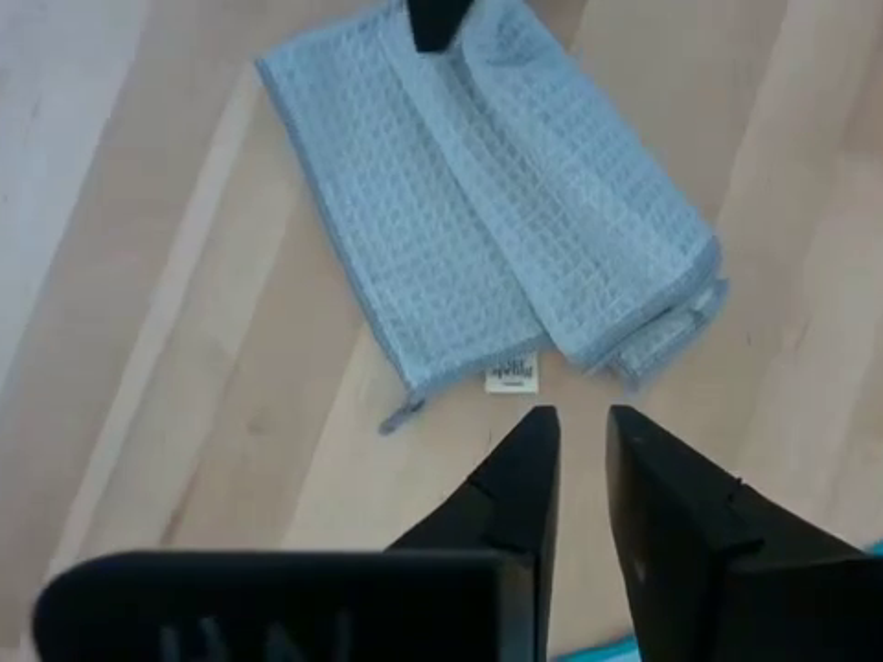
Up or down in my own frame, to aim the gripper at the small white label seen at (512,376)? It's down in the gripper's frame.
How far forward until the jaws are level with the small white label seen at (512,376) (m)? Estimated 0.159m.
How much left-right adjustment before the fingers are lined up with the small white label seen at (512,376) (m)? That's 0.017m left.
